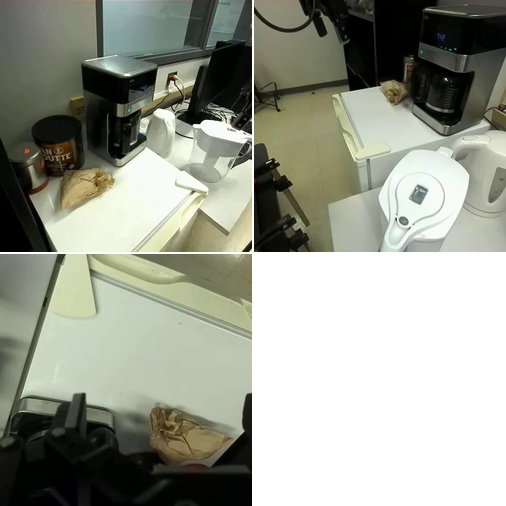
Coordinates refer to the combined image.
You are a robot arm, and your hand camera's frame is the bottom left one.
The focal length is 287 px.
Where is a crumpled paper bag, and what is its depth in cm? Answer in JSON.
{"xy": [189, 438], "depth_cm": 55.1}
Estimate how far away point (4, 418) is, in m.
0.820
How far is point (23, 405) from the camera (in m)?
0.571
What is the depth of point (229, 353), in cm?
51.7
